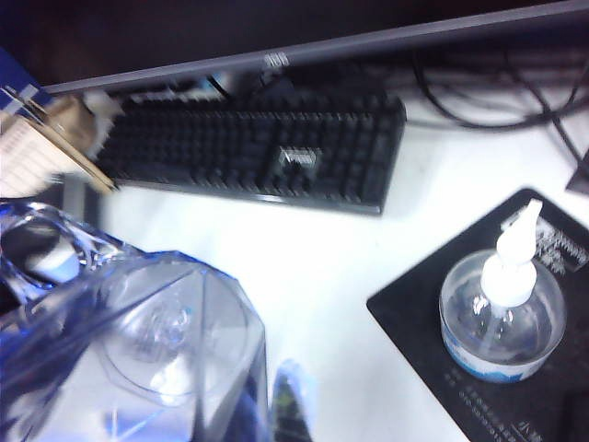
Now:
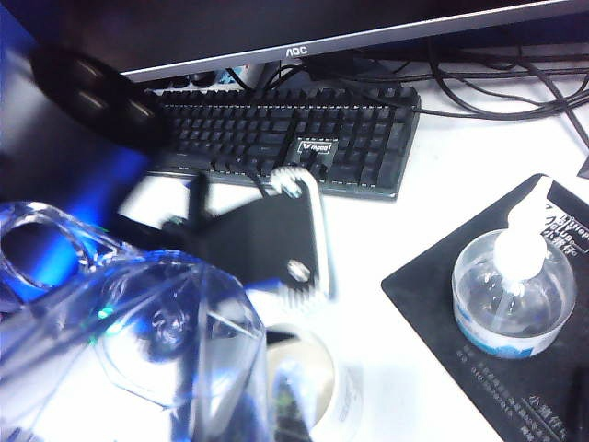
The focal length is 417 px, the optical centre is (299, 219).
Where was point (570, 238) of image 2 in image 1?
[558, 255]
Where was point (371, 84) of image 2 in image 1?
[355, 92]
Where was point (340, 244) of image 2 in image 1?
[324, 260]
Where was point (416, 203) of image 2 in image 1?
[402, 217]
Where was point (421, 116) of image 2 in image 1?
[407, 127]
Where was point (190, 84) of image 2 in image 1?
[170, 91]
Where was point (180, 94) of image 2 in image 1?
[160, 103]
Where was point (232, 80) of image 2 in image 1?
[212, 87]
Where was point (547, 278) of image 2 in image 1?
[536, 301]
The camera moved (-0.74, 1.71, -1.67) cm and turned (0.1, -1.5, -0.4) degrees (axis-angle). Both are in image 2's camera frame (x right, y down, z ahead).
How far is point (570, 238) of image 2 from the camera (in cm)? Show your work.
Match in image 1: (558, 255)
Lens distortion: small
Without the rotation = (558, 255) rotated by (-0.1, 1.5, 0.4) degrees = (573, 258)
Parallax in y = 258 - 238 = 20 px
Pixels from centre = 258 - 219 = 39 px
Depth = (focal length * move down - pixels from centre * move ahead) / parallax = (417 * 1.71 - 39 * (-1.67)) / 20 = (713.07 - (-65.13)) / 20 = 778.2 / 20 = 38.9 cm
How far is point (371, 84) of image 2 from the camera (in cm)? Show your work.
Match in image 1: (355, 92)
Lens distortion: small
Without the rotation = (355, 92) rotated by (-0.1, 1.5, 0.4) degrees = (367, 93)
Parallax in y = 93 - 84 = 9 px, too small to triangulate
Depth by eye ~ 51.3 cm
